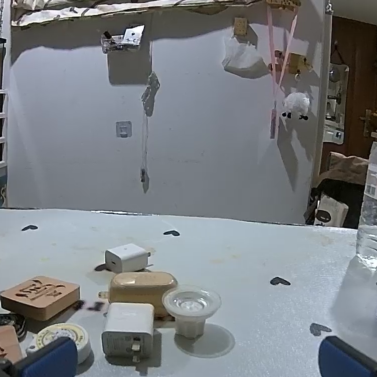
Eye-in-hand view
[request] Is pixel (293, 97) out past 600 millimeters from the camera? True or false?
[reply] True.
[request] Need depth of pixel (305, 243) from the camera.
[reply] 61.2 centimeters.
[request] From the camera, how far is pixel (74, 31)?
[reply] 120.8 centimeters.
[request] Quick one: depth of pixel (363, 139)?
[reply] 314.2 centimeters.
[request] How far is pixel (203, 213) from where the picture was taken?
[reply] 130.7 centimeters.
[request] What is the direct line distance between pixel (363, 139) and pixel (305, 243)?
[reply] 294.4 centimeters.
